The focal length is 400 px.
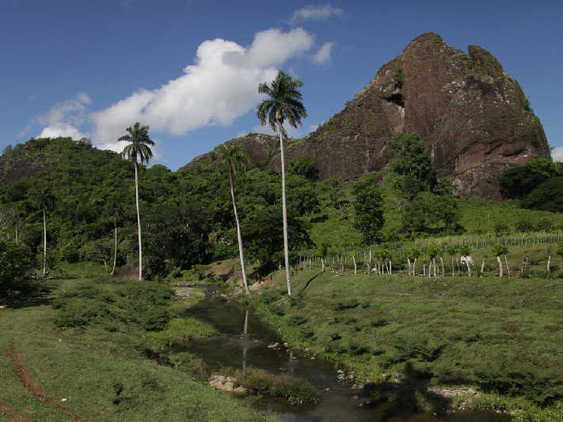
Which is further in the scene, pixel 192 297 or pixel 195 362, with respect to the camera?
pixel 192 297

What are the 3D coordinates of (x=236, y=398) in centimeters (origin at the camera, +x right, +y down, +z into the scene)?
(-204, 850, 1829)

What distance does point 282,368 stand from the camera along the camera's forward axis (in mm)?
23021

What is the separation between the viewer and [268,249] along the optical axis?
191 feet

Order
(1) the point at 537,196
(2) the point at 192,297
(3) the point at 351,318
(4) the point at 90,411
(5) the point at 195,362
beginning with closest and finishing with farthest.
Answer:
(4) the point at 90,411 → (5) the point at 195,362 → (3) the point at 351,318 → (2) the point at 192,297 → (1) the point at 537,196

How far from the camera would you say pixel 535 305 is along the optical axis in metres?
23.5

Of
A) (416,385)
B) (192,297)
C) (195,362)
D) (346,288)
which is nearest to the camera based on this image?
(416,385)

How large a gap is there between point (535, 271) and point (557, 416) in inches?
807

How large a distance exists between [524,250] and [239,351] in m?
32.0

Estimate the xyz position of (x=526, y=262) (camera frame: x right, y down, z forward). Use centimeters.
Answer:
(2031, 426, 3282)

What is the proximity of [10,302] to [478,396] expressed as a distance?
3657 centimetres

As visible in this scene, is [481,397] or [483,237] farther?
[483,237]

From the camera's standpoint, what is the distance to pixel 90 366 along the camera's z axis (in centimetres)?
1860

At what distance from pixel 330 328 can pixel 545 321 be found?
13.0 m

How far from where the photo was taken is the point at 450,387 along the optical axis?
58.4 ft

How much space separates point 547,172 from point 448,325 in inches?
2814

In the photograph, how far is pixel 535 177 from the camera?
77.4 m

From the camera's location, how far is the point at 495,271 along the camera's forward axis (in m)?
35.8

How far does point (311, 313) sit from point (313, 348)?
19.7 ft

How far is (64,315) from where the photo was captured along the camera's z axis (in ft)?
96.2

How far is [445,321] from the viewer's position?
917 inches

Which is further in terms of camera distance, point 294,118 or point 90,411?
point 294,118

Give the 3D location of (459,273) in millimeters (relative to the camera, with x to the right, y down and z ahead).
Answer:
(16348, 5739, 36541)
